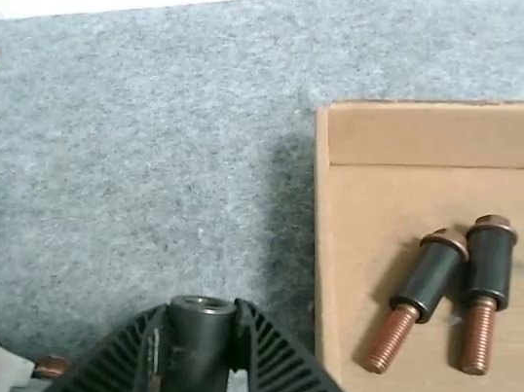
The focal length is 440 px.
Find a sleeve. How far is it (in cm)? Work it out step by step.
Pixel: (191, 378)
Opposite edges: (166, 365), (228, 373)
Size in pixels = √((228 - 166)² + (373 - 365)²) = 63 px
Actual size ≈ 1.7 cm
Distance = focal length × actual size / size in pixels = 440 × 1.7 / 63 = 11.9 cm
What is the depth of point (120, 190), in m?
0.248
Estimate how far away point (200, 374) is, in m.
0.118
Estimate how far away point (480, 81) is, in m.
0.286
